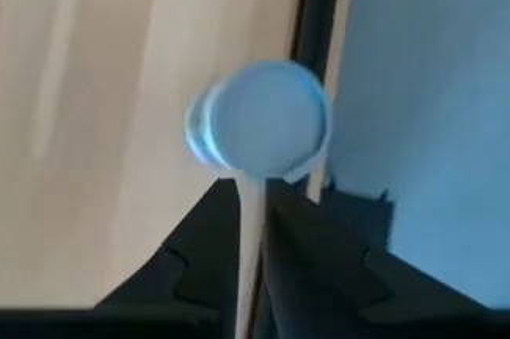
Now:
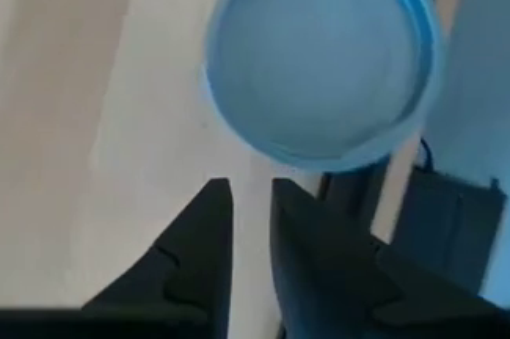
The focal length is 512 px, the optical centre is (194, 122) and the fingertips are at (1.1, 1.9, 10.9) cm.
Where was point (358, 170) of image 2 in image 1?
[289, 186]
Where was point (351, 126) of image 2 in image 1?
[288, 157]
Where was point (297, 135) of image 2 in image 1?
[261, 167]
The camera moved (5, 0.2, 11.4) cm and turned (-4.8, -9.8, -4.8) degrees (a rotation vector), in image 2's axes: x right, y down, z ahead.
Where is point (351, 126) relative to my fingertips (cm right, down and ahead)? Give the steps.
Match in image 1: (288, 157)
Lens distortion: small, but there's too little parallax to triangulate reliably
Depth ~ 13.8 cm
Right of the camera = (x - centre x) * depth / focal length = (351 - 194) * 13.8 / 512 = 4.2 cm
Down from the camera = (y - centre y) * depth / focal length = (126 - 122) * 13.8 / 512 = 0.1 cm
Offset = (right, down, depth) - fingertips = (4.2, 0.1, 13.8) - (1.1, 1.9, 10.9) = (3.1, -1.8, 2.9) cm
Would the fingertips close on that exact spot? no
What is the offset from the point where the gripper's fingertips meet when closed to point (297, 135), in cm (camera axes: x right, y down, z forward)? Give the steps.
Match in image 1: (261, 167)
Lens distortion: small
Corrected for the turn = (261, 167) rotated by (4.8, 9.8, 4.8) degrees = (350, 134)
Shift in x = 350 - 297 = 53 px
Pixels from centre = 350 - 194 = 156 px
Depth = (focal length * move right - pixels from centre * move ahead) / shift = (512 * 5 - 156 * 11.4) / 53 = (2560 - 1778.4) / 53 = 781.6 / 53 = 14.7 cm
Right of the camera = (x - centre x) * depth / focal length = (297 - 194) * 14.7 / 512 = 3.0 cm
Down from the camera = (y - centre y) * depth / focal length = (135 - 122) * 14.7 / 512 = 0.4 cm
Offset = (right, down, depth) - fingertips = (3.0, 0.4, 14.7) - (1.1, 1.9, 10.9) = (1.9, -1.5, 3.8) cm
Would the fingertips close on that exact spot? no
